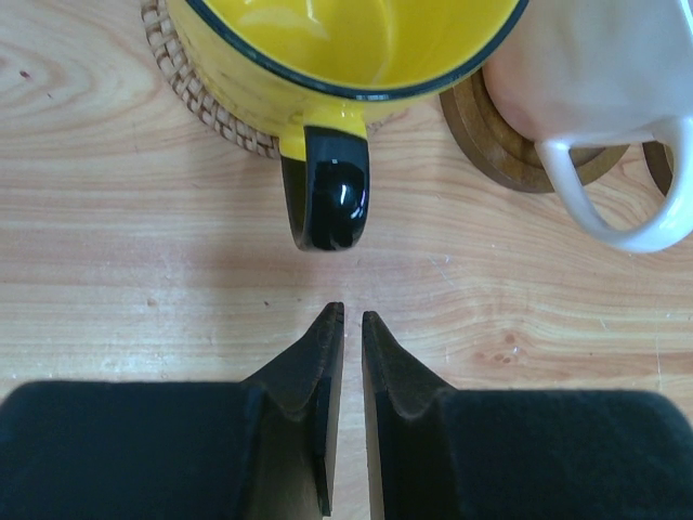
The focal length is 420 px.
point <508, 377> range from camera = 0.22 m
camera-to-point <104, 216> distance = 0.16 m
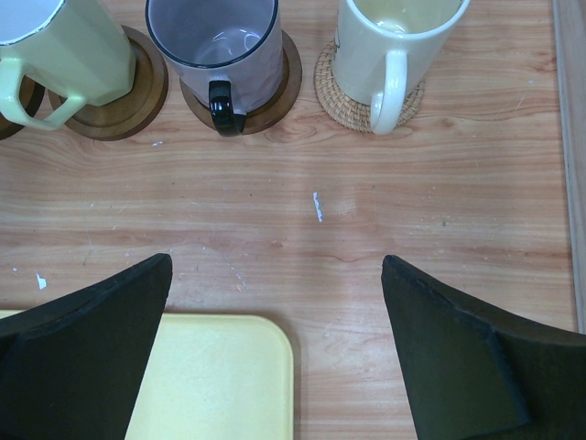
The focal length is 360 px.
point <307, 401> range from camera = 0.29 m
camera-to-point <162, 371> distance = 0.29 m
